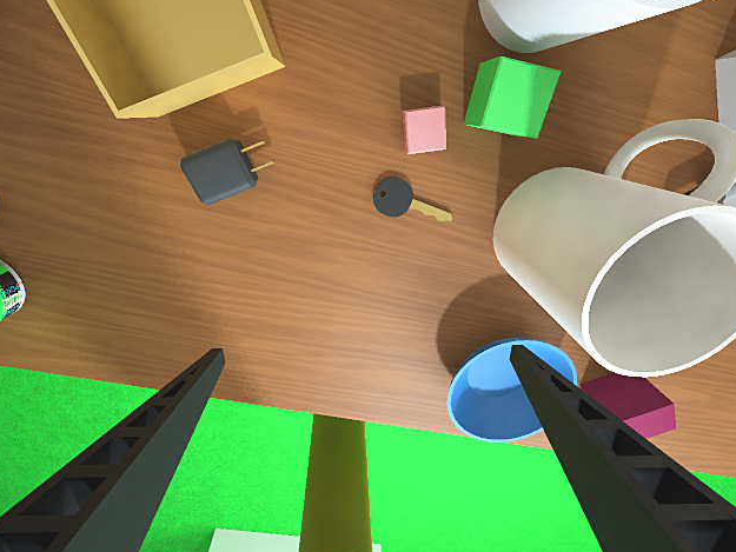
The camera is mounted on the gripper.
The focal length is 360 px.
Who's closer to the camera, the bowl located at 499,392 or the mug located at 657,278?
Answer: The mug.
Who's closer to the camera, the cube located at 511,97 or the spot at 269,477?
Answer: The cube located at 511,97.
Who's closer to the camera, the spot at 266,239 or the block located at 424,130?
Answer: The block located at 424,130.
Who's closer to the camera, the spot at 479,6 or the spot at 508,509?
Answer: The spot at 479,6.
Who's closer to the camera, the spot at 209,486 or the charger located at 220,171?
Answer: The charger located at 220,171.
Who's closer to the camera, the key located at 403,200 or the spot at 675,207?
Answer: The spot at 675,207.
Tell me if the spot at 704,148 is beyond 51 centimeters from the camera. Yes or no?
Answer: No.
